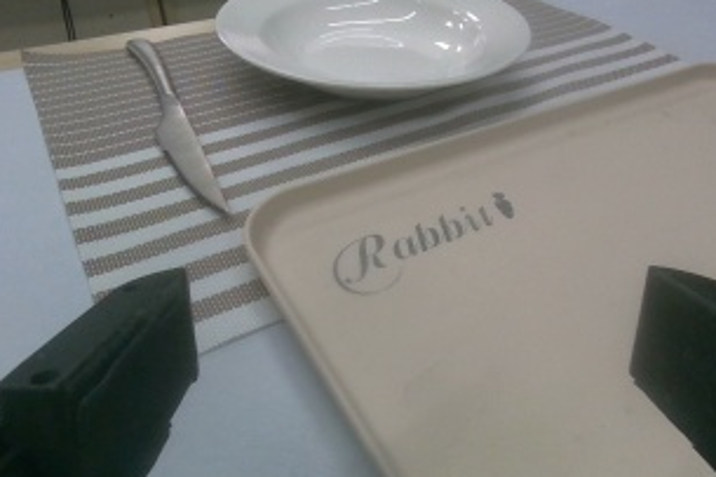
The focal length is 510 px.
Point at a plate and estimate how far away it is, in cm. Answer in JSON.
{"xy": [362, 36], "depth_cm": 39.3}
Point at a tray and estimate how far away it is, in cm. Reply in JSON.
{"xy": [451, 261], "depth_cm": 22.5}
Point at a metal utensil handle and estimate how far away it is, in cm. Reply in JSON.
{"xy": [142, 48], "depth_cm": 37.1}
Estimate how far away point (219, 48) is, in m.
0.385
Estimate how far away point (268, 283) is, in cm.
19.5
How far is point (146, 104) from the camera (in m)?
0.320
